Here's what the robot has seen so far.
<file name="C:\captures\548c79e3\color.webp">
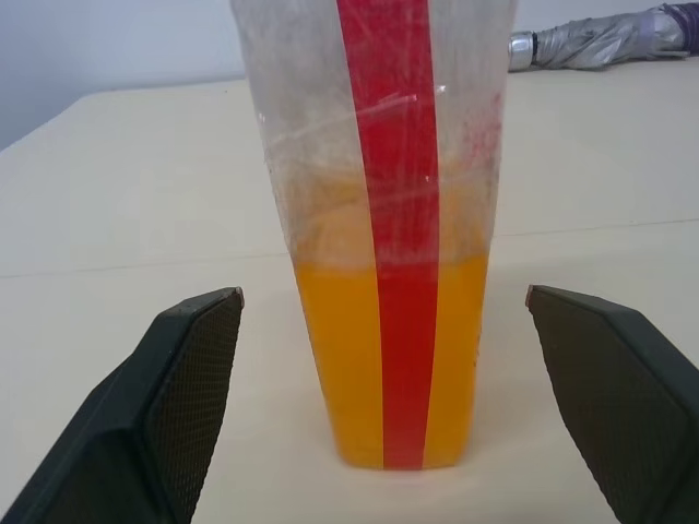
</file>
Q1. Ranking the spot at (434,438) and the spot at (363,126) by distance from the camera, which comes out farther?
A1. Probably the spot at (434,438).

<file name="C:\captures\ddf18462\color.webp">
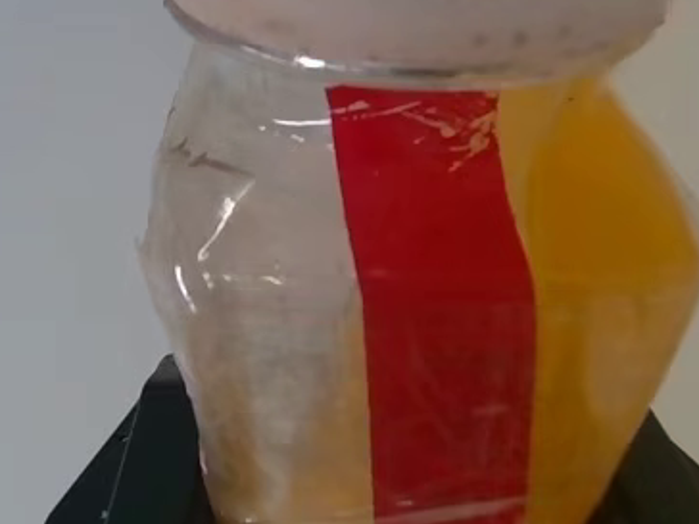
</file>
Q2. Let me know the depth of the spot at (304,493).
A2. 2.4 inches or so.

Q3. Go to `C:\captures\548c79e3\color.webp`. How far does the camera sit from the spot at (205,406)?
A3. Depth: 3.0 inches.

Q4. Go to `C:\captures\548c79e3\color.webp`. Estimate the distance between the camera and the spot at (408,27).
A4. I'd say 2.8 inches.

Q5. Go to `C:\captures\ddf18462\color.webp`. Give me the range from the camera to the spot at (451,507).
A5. Somewhere near 2.4 inches.

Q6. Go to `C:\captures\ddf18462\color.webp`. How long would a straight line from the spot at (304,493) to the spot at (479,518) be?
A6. Close to 0.6 inches.

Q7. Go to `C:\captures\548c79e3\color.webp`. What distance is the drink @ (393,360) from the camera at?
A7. It's roughly 4.1 inches from the lens.

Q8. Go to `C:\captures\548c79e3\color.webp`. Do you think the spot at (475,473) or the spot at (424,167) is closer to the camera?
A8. The nearer one is the spot at (424,167).

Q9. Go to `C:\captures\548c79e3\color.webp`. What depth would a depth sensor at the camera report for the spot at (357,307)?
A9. Close to 3.8 inches.

